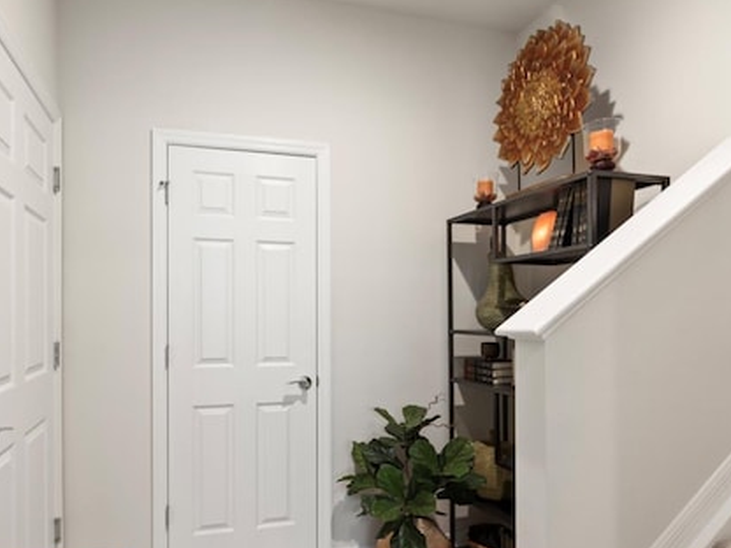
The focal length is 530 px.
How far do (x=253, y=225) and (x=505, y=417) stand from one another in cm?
157

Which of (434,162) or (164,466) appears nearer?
(164,466)

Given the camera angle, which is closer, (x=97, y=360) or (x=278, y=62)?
(x=97, y=360)

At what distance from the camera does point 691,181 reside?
1.74 meters

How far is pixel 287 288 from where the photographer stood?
2609 mm

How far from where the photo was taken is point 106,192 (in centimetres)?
231

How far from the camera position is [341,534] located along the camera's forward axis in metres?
2.63

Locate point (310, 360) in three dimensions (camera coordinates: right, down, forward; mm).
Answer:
(-285, 436, 2633)

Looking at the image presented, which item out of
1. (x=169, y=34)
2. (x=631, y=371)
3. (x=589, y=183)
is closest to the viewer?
(x=631, y=371)

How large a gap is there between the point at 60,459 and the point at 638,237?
2.31 m

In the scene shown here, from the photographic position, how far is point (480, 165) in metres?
3.08

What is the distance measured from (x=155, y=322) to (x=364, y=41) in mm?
1794

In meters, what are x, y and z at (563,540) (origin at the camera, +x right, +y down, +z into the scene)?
(0.50, 0.69, 1.43)

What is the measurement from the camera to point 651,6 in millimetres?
2425

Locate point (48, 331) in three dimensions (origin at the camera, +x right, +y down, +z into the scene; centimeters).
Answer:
(-127, 23, 200)

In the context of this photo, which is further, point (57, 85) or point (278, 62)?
point (278, 62)

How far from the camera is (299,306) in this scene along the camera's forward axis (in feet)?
8.63

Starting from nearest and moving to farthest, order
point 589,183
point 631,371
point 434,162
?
1. point 631,371
2. point 589,183
3. point 434,162

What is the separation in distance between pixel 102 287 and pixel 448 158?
191 cm

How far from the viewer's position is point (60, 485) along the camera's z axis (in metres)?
2.11

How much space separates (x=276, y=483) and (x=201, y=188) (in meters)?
1.47

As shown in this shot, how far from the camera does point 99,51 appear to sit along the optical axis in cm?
234

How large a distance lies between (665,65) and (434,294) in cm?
139
